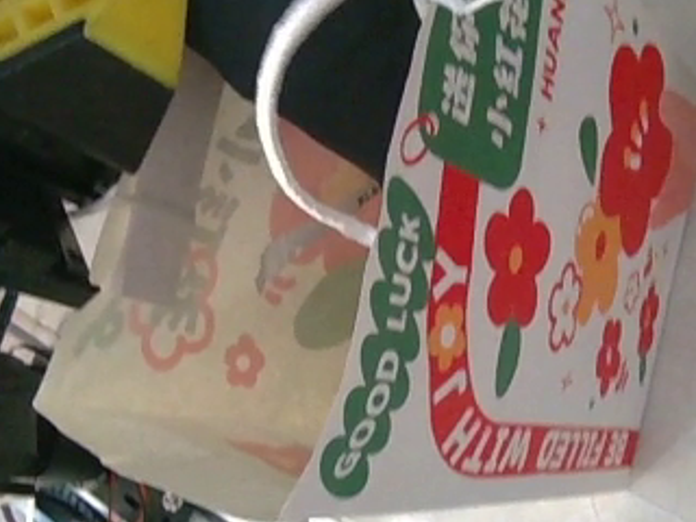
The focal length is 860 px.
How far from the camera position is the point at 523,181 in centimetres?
26.9

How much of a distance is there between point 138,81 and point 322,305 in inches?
6.08

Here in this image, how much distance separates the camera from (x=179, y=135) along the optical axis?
12.39 inches

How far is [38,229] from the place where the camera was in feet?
0.859

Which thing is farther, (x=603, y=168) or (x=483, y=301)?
(x=603, y=168)

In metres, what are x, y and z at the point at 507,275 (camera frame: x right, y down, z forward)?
(0.052, 0.005, 0.271)

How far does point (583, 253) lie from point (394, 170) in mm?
128

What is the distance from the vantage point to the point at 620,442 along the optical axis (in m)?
0.399

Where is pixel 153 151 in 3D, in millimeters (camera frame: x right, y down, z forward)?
(-67, -38, 307)

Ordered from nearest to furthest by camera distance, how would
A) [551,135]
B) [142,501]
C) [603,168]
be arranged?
1. [551,135]
2. [603,168]
3. [142,501]

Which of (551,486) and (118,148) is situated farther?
(551,486)

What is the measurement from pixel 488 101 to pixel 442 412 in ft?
0.307

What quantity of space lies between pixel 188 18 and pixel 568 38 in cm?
12.2

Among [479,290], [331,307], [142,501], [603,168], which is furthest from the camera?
[142,501]

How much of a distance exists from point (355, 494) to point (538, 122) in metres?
0.129

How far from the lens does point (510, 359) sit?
0.283m

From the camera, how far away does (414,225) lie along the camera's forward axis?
22.9 cm

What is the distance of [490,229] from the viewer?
0.849ft

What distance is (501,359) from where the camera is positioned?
27.9cm

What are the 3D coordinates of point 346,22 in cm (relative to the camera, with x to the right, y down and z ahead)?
(0.0, -7.1, 25.8)

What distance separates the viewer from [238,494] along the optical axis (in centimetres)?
23.3

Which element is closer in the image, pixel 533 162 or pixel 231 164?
pixel 533 162

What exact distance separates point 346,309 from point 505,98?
6.38 inches
